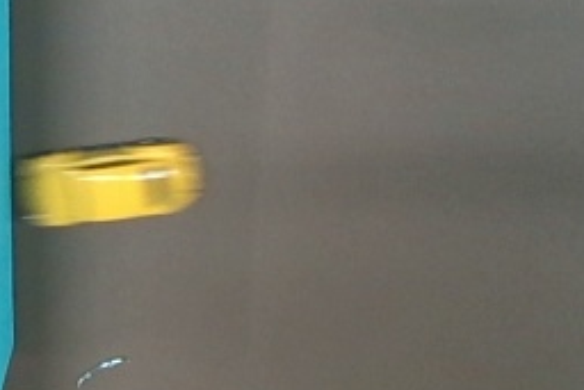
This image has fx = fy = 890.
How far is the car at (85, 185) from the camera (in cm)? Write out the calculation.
Real size ≈ 12.1 cm
Edge pixels: (20, 193), (201, 171)
Size in pixels = √((201 − 20)² + (193 − 171)²) = 182 px
Depth = focal length × real size / size in pixels = 890 × 12.1 / 182 = 59.2 cm
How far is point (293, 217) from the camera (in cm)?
58.9
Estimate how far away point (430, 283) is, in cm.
60.0
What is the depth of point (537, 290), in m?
0.60
